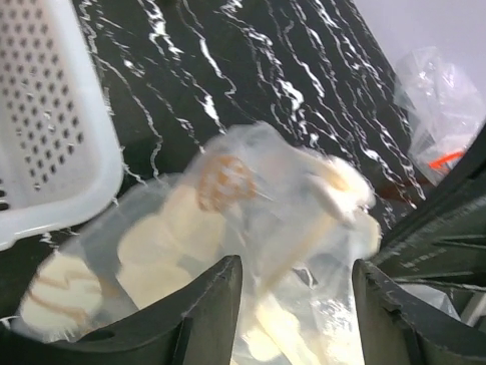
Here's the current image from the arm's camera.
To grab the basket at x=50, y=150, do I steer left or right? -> left
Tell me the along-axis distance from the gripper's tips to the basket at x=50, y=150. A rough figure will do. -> 11 centimeters
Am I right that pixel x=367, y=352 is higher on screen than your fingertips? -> no
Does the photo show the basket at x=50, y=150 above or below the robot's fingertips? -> above
